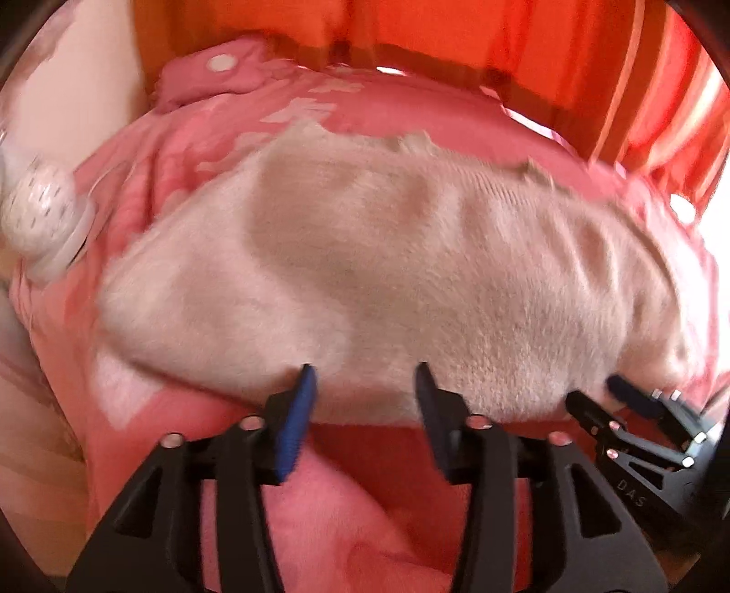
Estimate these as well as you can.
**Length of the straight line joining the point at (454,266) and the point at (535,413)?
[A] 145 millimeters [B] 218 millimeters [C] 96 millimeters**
[C] 96 millimeters

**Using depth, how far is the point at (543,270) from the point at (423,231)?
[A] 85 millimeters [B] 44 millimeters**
[A] 85 millimeters

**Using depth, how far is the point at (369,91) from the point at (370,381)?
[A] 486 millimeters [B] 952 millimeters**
[A] 486 millimeters

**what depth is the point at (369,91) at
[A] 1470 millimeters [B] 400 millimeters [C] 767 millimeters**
[B] 400 millimeters

